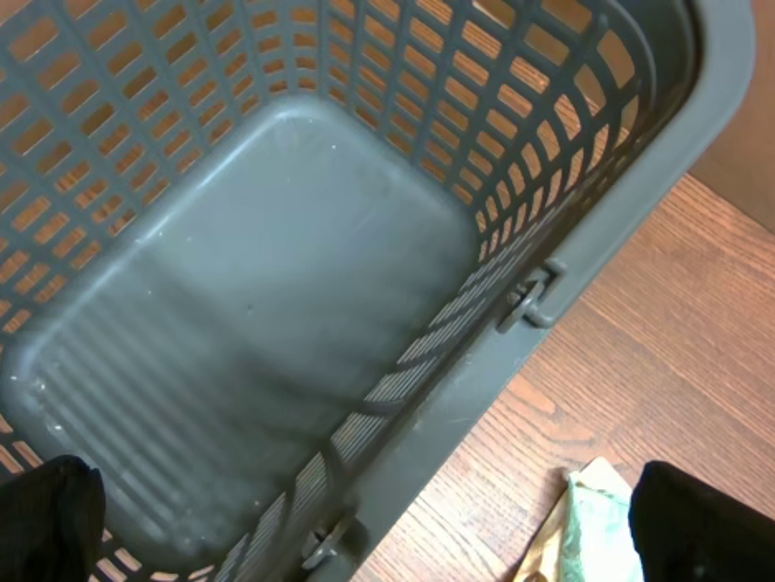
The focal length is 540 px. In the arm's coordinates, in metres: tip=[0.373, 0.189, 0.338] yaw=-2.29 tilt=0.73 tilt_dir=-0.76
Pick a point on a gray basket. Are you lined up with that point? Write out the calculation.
Gray basket: pixel (319, 298)
Going straight down, the gripper lands at: (343, 474)
Offset right in the picture ≈ -0.017 m
Offset up in the picture ≈ 0.124 m
Picture right, in the arm's axes = (cos(yaw), sin(yaw)) = (cos(-2.29), sin(-2.29)) = (-0.659, -0.752)
Picture up, in the arm's axes = (-sin(yaw), cos(yaw)) = (0.752, -0.659)
Move = offset right × picture right + offset up × picture up = -0.017 × (-0.659, -0.752) + 0.124 × (0.752, -0.659) = (0.104, -0.069) m
Target = tip + move = (0.373, 0.189) + (0.104, -0.069) = (0.477, 0.120) m
Distance to move = √(0.104² + (-0.069)²) = 0.125 m
Lined up (within 0.02 m)? 0.125 ≥ 0.02, so no
